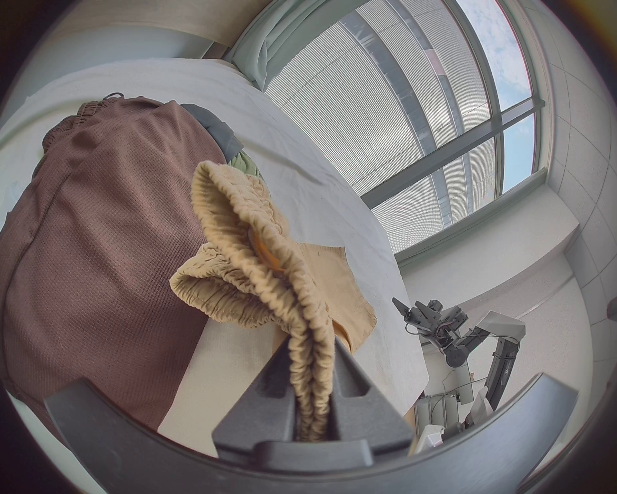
Operator: farther from camera: pixel <357, 257> or pixel <336, 275>?
Robot: pixel <357, 257>
Operator: How far apart are pixel <308, 126> and pixel <364, 127> in real space, point to point in cm? Digits only.
Robot: 41.6
Operator: Give the depth of pixel <291, 123> relative to the camera. [cm] Digits only.
Robot: 81.5
Operator: between pixel <440, 363> and pixel <364, 127> which is further from camera
Robot: pixel <440, 363>
Operator: Depth-wise, how much farther is pixel <410, 156> than pixel <308, 126> in cm? Digits only.
Robot: 18.4
